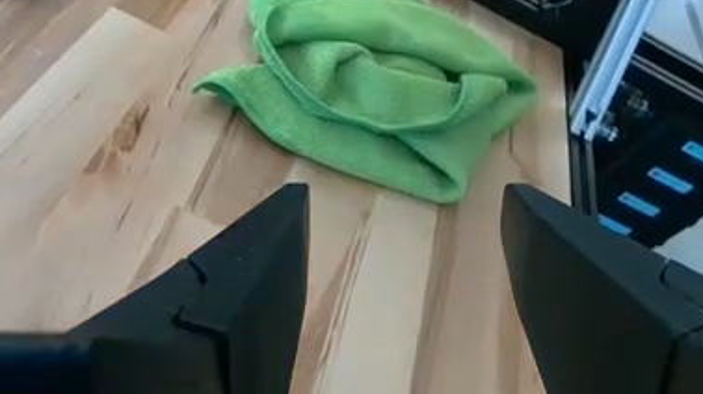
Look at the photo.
What's the straight-line gap from fingertip to the crumpled lime green towel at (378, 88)? Reply in plain English. The crumpled lime green towel is located 9.4 inches from the end effector's fingertips.
